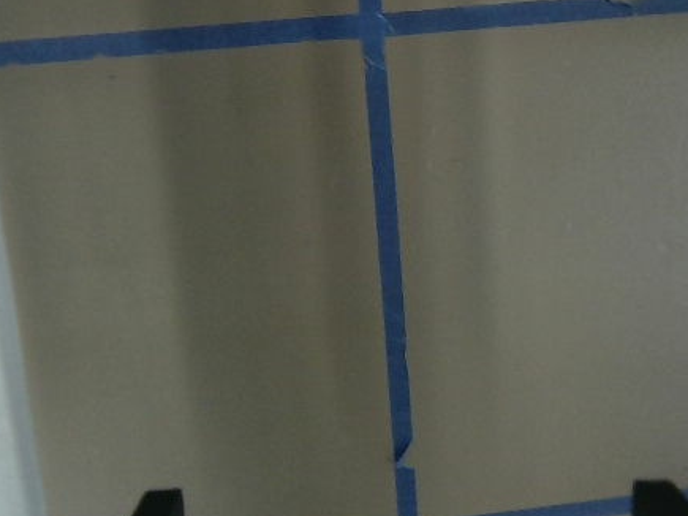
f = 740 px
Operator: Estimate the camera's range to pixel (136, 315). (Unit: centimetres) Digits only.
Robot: 33
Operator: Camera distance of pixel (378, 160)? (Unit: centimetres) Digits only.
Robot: 33
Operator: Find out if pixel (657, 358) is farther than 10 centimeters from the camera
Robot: yes
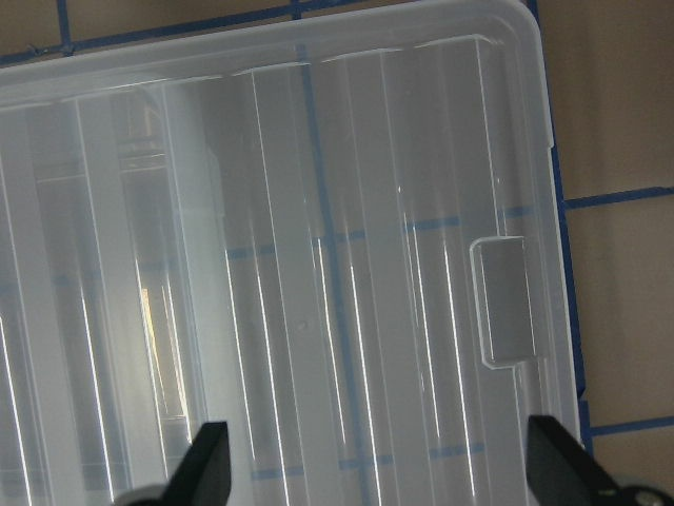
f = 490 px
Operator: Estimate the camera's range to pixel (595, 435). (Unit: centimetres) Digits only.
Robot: 52
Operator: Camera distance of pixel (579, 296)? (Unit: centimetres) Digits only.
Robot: 51
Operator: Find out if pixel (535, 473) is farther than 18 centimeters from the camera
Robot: no
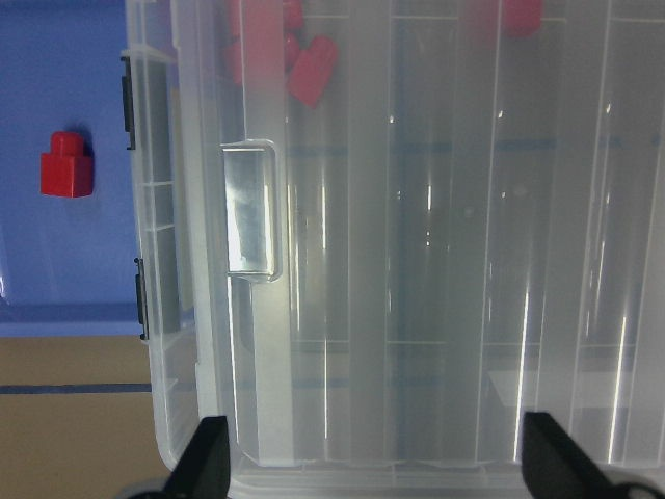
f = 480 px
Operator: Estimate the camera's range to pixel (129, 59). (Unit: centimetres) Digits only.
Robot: 27
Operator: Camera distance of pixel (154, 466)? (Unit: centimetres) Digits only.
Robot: 52
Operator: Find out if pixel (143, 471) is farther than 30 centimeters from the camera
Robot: yes
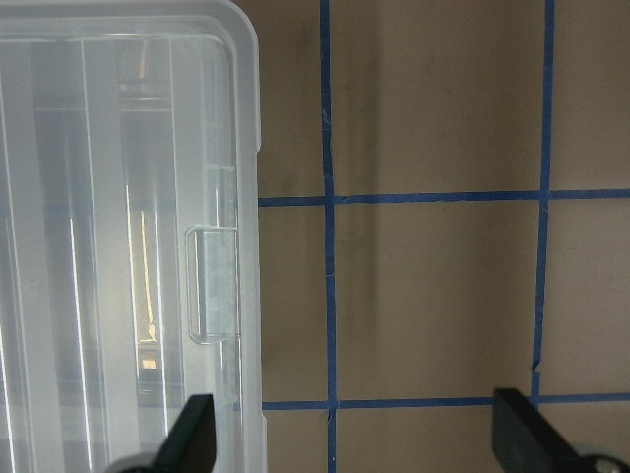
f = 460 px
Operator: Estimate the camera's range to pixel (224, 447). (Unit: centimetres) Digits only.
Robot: 41
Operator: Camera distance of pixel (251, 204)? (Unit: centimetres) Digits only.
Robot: 35
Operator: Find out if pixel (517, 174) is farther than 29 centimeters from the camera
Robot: yes
